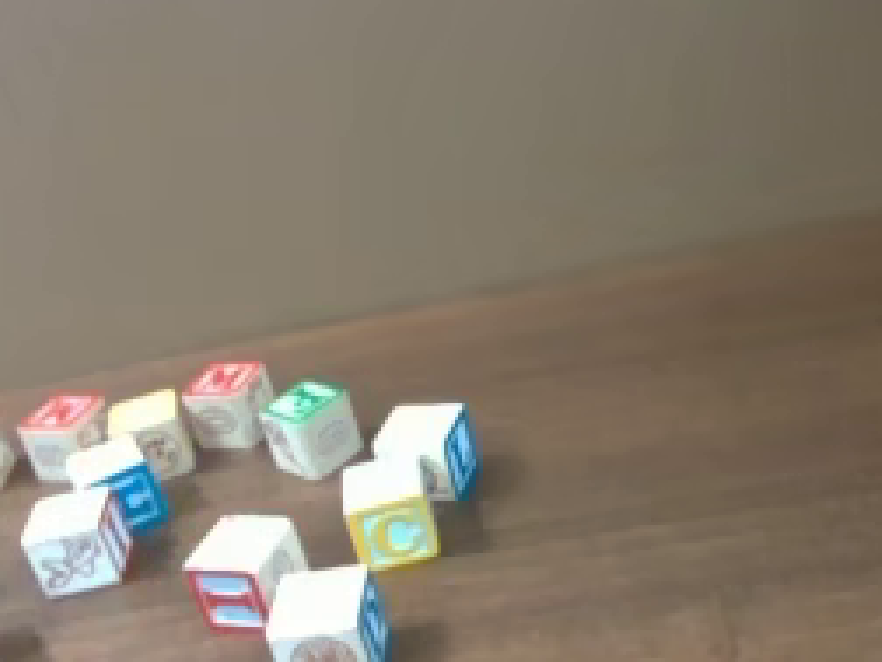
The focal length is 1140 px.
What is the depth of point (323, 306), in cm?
64.9
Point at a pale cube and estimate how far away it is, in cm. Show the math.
Position in the image: (75, 541)
Opposite edges: (64, 496), (88, 591)
Span in pixels = √((88 − 64)² + (591 − 496)²) = 98 px
Actual span ≈ 3.9 cm
Distance = focal length × actual span / span in pixels = 1140 × 3.9 / 98 = 45.4 cm
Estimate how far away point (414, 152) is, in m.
0.62
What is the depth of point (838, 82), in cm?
61.6
